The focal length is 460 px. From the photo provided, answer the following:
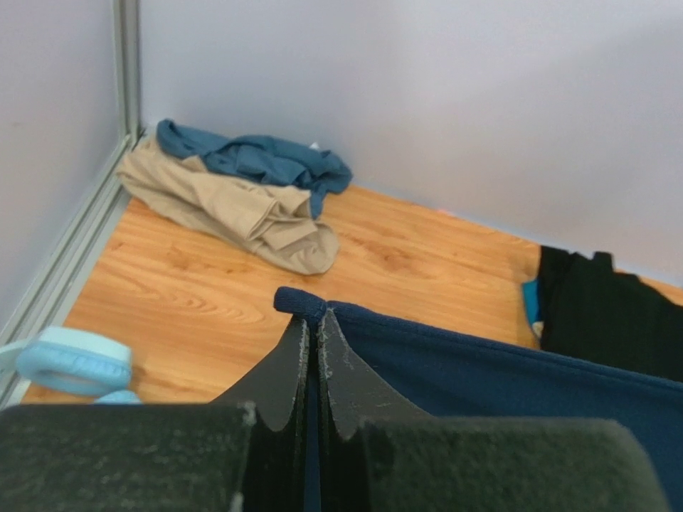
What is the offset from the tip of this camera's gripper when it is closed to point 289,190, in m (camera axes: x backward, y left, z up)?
(-0.537, 0.070, 0.118)

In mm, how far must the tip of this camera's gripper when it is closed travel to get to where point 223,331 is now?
503

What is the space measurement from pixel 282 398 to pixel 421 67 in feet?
2.308

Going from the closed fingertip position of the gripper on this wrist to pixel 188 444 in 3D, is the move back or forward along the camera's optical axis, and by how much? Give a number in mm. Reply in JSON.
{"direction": "back", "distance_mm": 118}

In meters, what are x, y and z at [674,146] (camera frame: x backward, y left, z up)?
(-0.763, -0.531, 0.174)

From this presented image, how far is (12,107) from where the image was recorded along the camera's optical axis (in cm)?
46.7

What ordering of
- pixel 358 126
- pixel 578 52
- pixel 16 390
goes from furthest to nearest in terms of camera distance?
pixel 358 126 > pixel 578 52 > pixel 16 390

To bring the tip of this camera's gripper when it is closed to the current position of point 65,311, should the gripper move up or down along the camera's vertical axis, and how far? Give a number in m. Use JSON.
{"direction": "down", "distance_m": 0.051}

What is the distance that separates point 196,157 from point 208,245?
0.435 ft

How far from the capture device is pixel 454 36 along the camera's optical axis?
26.00 inches

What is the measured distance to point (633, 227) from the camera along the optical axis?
0.903 meters

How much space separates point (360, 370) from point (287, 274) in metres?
0.621

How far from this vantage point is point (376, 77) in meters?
0.717

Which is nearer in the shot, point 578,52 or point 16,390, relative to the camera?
point 16,390

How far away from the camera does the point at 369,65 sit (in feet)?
2.302

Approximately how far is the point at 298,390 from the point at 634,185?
919 millimetres

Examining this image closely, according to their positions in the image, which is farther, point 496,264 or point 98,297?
point 496,264

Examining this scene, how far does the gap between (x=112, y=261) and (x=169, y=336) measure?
0.141m

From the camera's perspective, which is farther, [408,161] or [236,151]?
[408,161]

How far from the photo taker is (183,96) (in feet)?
2.525

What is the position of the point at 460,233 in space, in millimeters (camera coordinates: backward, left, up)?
(-893, -225, 42)

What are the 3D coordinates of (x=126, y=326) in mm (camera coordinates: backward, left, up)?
(-581, 279, -91)

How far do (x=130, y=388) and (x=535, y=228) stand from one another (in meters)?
0.775

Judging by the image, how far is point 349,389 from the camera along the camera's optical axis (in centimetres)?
8.4

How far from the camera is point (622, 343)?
2.390ft

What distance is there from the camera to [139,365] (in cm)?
55.8

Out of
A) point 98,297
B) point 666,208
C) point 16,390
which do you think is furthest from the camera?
point 666,208
